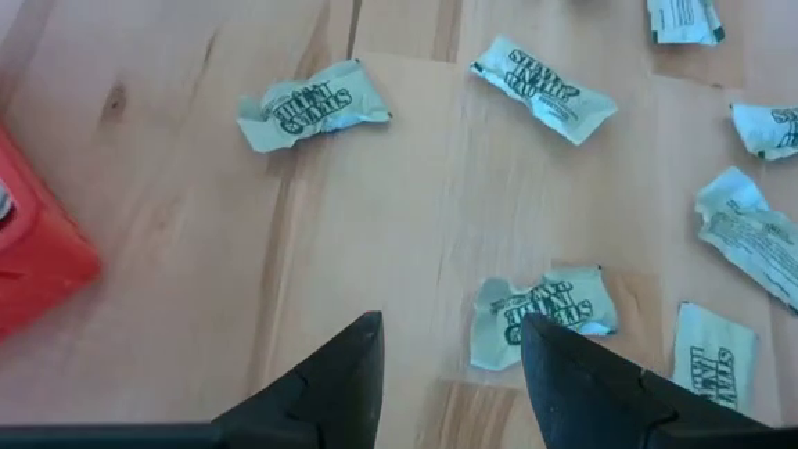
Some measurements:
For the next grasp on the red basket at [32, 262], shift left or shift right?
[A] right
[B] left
B
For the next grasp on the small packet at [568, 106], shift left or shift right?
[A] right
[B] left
A
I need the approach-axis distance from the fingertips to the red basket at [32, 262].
0.7 centimetres
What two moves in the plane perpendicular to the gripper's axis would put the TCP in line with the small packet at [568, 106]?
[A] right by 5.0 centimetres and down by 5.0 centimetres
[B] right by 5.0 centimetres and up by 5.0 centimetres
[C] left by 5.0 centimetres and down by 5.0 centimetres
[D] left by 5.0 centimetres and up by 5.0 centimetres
B
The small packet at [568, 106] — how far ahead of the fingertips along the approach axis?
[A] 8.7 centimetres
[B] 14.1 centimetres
A
